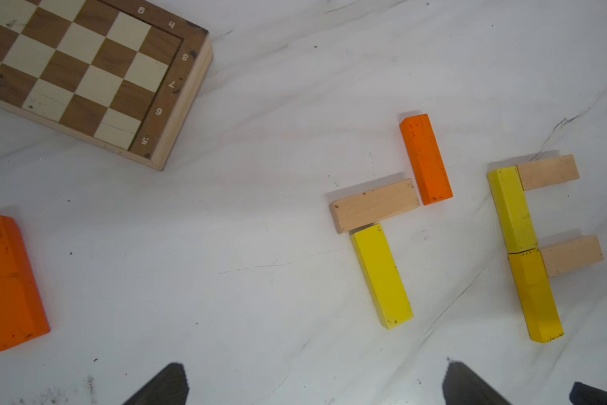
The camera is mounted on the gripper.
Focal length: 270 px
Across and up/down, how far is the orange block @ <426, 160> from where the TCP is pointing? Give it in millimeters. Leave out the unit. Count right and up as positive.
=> (114, 17)
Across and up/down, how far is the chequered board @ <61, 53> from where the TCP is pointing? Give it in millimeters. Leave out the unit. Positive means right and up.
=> (-198, 105)
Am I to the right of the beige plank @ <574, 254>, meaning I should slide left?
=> No
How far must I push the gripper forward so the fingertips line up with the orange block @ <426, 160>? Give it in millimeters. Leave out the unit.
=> 219
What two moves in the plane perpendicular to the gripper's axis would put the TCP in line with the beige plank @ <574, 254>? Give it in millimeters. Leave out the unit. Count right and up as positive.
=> (292, -78)
